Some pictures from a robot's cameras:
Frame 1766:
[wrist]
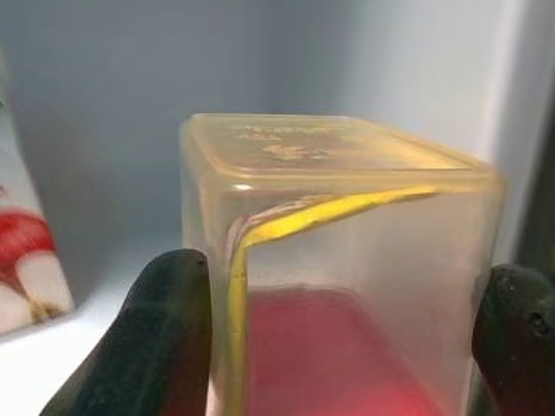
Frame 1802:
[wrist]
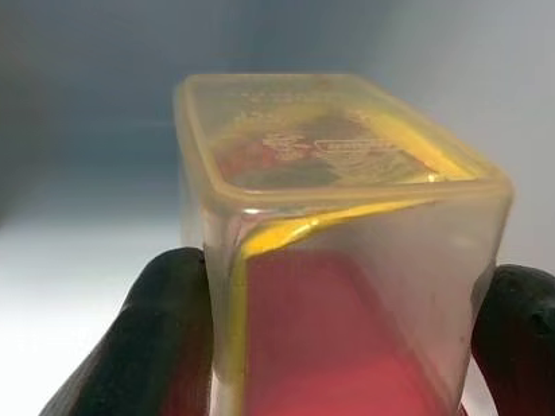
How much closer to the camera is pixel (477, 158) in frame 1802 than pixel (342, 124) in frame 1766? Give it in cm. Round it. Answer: 5 cm
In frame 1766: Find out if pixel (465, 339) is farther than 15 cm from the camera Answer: no
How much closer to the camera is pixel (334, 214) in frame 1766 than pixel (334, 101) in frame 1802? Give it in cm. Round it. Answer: 4 cm
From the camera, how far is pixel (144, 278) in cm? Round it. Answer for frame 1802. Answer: ~9 cm
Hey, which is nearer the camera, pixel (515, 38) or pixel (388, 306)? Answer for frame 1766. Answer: pixel (388, 306)
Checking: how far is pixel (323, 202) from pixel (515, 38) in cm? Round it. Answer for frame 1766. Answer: ~9 cm
